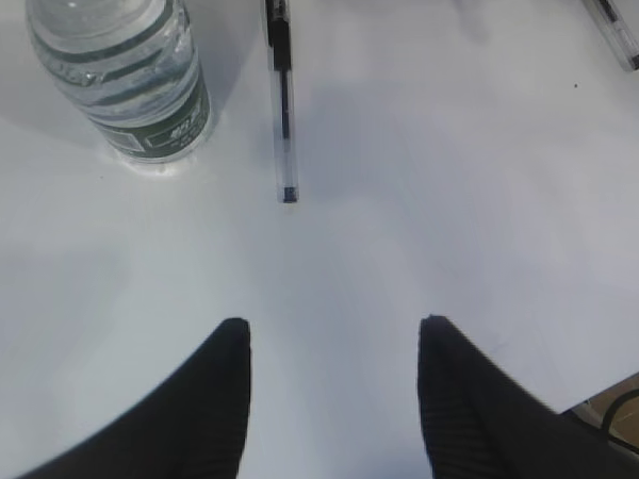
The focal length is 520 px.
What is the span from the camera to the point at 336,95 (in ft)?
1.075

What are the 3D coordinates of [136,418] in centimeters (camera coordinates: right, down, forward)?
(-2.7, 2.7, 8.0)

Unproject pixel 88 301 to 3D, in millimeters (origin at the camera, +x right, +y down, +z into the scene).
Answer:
(-127, 34, 295)

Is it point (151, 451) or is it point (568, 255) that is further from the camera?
point (568, 255)

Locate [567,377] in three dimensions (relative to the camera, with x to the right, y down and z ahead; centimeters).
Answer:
(15.4, 8.5, 33.0)

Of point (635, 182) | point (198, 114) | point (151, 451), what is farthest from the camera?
point (635, 182)

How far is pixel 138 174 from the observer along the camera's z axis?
30.6 cm

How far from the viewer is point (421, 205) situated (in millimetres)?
328

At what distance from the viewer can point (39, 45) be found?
184mm

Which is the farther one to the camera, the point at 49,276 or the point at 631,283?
the point at 631,283

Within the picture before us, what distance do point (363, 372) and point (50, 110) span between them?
9.31 inches

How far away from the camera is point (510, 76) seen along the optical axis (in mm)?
346

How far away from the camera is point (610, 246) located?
0.344 m

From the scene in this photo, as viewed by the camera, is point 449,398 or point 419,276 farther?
point 419,276

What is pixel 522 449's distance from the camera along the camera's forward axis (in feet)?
0.230

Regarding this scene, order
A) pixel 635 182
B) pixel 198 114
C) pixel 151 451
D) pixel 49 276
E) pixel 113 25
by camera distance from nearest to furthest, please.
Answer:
pixel 151 451
pixel 113 25
pixel 198 114
pixel 49 276
pixel 635 182

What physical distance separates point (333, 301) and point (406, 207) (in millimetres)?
75

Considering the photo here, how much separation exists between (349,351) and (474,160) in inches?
5.73

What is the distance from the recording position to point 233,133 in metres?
0.316

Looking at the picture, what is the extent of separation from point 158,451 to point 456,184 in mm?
291

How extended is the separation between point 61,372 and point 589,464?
0.938 ft

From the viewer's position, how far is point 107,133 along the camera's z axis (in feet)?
0.809

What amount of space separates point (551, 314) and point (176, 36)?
0.272 m
